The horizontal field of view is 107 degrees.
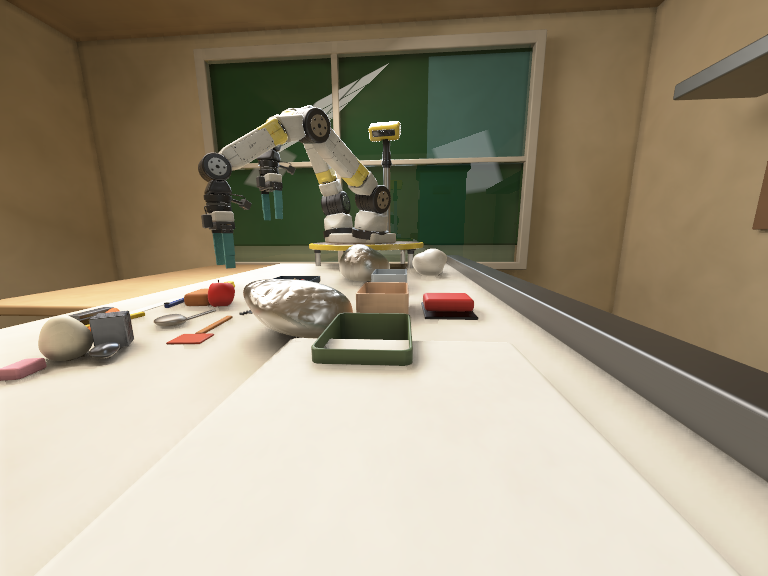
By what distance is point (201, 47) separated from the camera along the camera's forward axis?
2176 mm

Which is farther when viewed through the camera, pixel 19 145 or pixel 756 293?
pixel 19 145

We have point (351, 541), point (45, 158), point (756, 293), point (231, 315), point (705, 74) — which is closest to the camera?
point (351, 541)

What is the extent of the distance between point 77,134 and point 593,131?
3983 mm

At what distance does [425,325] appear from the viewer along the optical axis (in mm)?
497

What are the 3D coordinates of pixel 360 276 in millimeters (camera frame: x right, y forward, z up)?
(-77, 931, 38)

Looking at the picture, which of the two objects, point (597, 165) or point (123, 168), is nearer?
point (597, 165)

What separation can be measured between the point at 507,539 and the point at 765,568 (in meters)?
0.136

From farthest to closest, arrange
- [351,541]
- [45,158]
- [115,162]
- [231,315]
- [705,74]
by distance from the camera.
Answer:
1. [115,162]
2. [45,158]
3. [705,74]
4. [231,315]
5. [351,541]

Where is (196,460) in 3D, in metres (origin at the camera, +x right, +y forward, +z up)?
(-0.104, 0.157, -0.095)

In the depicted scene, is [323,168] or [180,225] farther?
[180,225]

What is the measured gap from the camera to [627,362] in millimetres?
290

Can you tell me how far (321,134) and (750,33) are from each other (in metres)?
2.215

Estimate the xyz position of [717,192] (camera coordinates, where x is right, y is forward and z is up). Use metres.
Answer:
(1.826, 1.550, 0.523)

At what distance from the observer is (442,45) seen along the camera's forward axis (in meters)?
1.973

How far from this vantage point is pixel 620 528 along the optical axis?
119mm

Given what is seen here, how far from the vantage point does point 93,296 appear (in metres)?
1.143

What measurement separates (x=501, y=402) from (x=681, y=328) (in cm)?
233.4

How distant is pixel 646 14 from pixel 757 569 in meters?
3.151

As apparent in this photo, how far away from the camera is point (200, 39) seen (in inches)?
85.28

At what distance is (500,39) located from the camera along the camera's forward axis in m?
1.942

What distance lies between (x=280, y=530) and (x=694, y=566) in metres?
0.160

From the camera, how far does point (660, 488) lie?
6.97 inches
